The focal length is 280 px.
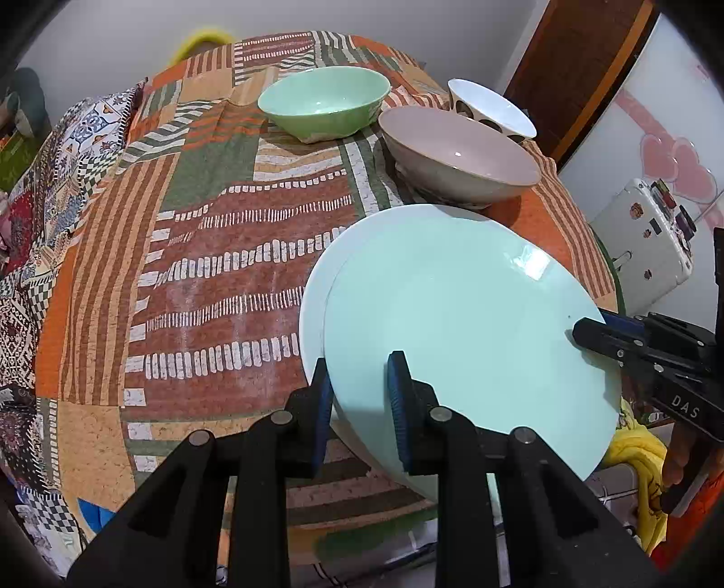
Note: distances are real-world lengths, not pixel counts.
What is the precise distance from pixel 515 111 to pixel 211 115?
0.450 metres

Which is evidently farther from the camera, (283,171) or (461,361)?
(283,171)

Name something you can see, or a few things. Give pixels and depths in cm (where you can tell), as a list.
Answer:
- wooden door (579, 68)
- mint green plate (466, 326): 14.9 cm
- table (204, 272): 18.1 cm
- white plate (324, 291)
- white appliance (647, 235)

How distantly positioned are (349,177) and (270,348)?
154 mm

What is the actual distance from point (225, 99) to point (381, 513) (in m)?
0.507

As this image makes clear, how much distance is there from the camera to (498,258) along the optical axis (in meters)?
0.178

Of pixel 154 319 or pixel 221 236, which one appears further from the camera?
pixel 221 236

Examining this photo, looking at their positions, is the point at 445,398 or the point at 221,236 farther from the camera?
the point at 221,236

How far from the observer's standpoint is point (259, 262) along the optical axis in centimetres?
18.8

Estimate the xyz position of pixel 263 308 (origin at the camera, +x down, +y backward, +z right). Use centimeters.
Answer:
(1.0, -17.6, -6.6)

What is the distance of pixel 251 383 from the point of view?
15.6 cm

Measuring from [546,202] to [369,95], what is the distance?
241mm

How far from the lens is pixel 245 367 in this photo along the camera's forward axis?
0.159 metres

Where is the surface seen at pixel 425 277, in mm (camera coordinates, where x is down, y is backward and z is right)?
(-9, -156, 35)

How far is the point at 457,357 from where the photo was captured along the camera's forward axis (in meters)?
0.139

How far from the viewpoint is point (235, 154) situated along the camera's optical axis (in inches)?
9.60

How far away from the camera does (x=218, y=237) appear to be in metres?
0.193

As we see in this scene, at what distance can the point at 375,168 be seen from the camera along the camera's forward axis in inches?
9.12
